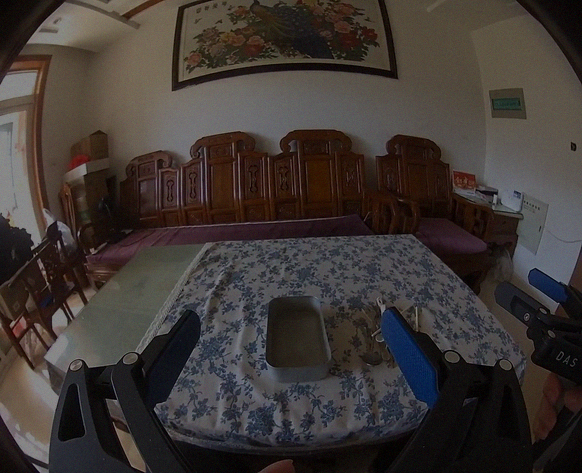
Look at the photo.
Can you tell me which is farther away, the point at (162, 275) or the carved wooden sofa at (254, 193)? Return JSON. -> {"estimate": "carved wooden sofa at (254, 193)"}
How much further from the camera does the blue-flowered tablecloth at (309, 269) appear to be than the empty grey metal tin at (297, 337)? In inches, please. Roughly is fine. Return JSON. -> {"estimate_in": 11}
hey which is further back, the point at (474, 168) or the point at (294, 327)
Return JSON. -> {"estimate": "point at (474, 168)"}
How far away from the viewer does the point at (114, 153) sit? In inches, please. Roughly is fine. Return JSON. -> {"estimate_in": 59}
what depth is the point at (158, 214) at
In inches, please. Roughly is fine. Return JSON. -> {"estimate_in": 64}
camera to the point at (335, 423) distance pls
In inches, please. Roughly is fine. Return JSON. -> {"estimate_in": 11}
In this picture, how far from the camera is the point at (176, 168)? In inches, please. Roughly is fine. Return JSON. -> {"estimate_in": 61}
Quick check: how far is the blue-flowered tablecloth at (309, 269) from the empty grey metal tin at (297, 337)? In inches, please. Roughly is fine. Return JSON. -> {"estimate_in": 12}
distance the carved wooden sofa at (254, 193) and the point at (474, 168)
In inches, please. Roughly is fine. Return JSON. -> {"estimate_in": 80}
